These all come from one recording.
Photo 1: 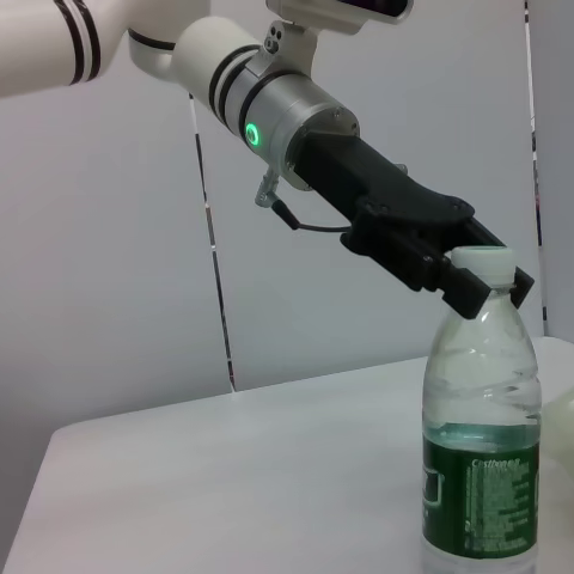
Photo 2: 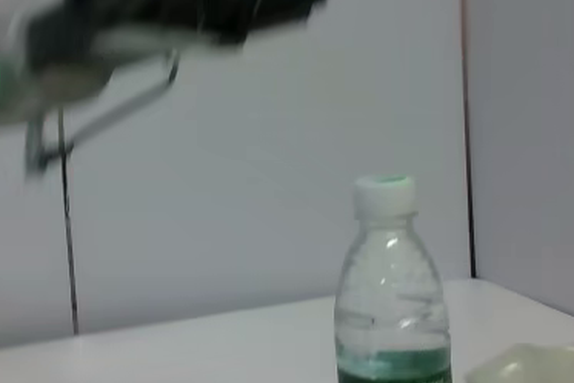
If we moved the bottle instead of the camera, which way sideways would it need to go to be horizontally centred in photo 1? Left.
